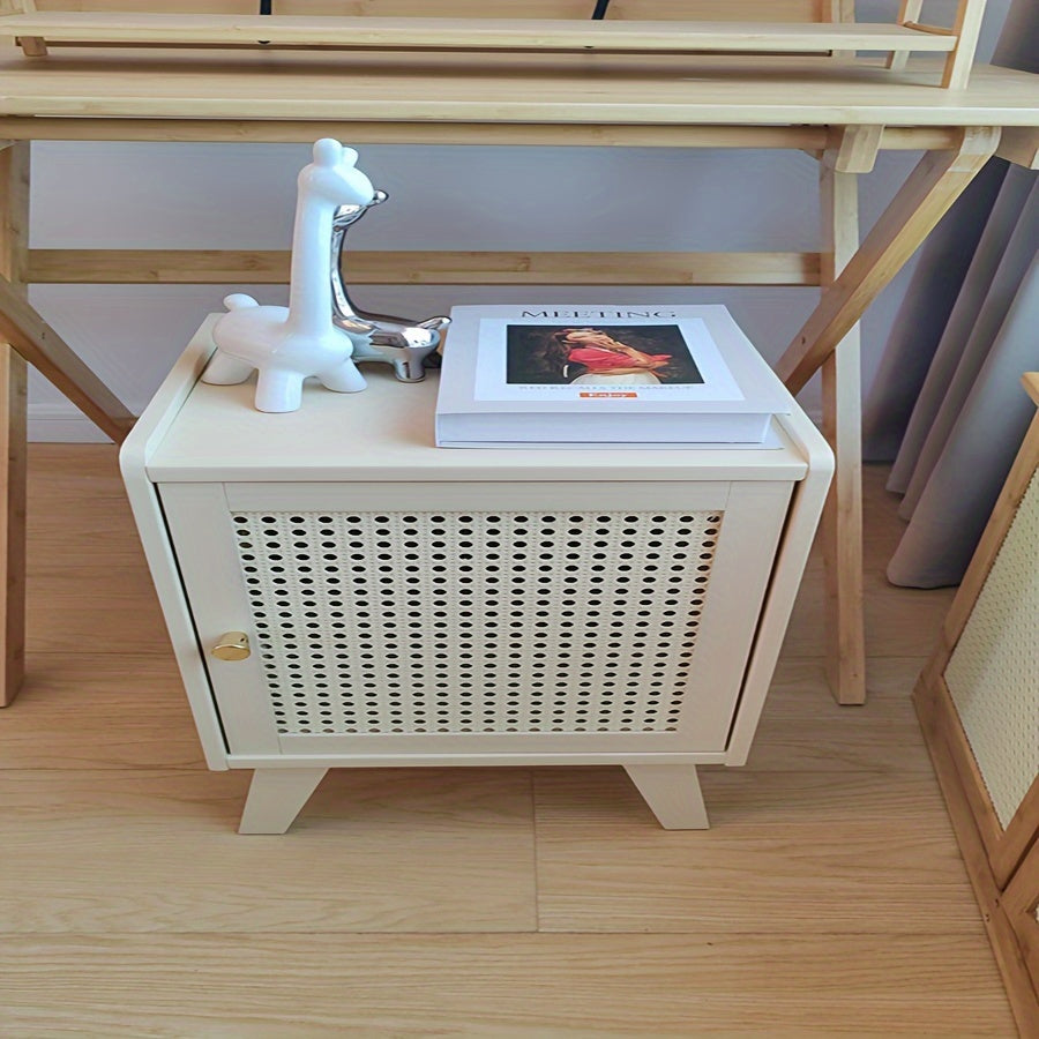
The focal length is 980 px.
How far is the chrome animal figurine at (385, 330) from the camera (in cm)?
88.9
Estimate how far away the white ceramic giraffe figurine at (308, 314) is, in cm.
83.4
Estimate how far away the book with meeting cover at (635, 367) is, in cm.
80.5
